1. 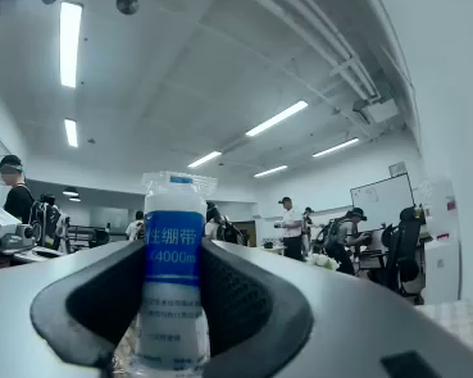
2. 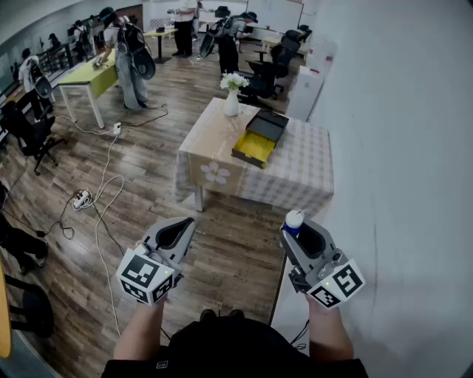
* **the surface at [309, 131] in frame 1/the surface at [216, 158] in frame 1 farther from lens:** The surface at [216, 158] in frame 1.
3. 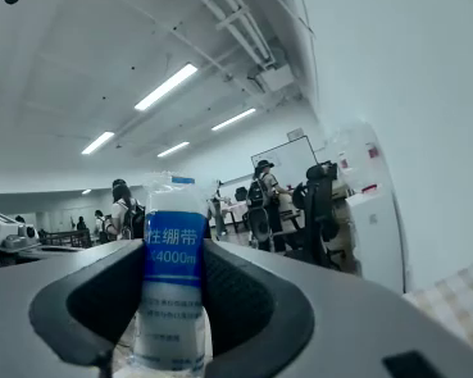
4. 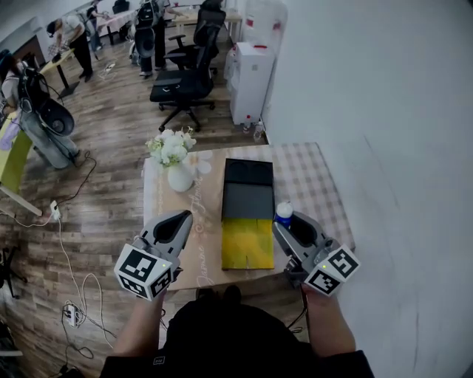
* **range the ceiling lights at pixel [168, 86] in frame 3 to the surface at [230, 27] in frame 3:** 1.22 metres.
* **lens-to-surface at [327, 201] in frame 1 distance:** 6.24 metres.
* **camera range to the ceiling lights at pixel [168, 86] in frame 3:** 2.39 metres.
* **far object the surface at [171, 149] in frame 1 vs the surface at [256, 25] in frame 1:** The surface at [171, 149] in frame 1.
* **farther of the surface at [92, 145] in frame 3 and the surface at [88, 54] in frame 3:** The surface at [92, 145] in frame 3.
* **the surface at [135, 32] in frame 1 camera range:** 1.90 metres.
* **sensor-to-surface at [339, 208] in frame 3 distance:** 4.84 metres.
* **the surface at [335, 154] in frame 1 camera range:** 6.05 metres.
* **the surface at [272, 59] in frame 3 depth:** 2.61 metres.
